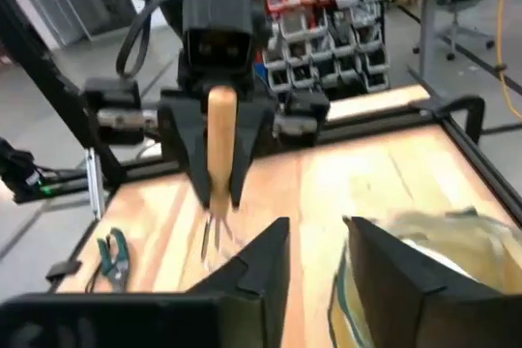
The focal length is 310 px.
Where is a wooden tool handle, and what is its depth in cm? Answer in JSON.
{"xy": [222, 96], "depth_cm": 17.4}
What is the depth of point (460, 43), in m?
3.02
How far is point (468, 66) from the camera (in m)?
2.65
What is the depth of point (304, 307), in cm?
40.0
